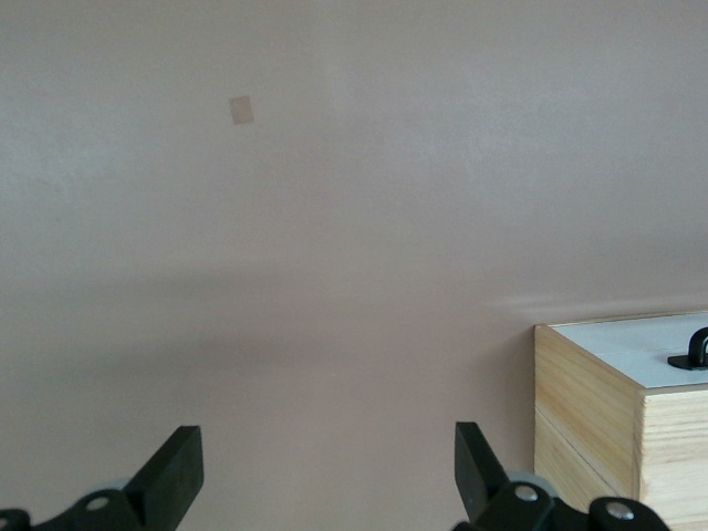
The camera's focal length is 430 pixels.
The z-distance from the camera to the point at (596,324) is 21.4 in.
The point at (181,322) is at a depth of 21.1 in.
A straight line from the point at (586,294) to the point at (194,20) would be 22.7 in long.
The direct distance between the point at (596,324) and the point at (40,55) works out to 28.7 in.
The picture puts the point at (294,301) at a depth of 21.1 in.
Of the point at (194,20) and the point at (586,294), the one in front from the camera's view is the point at (194,20).
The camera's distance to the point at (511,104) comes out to 19.8 in.
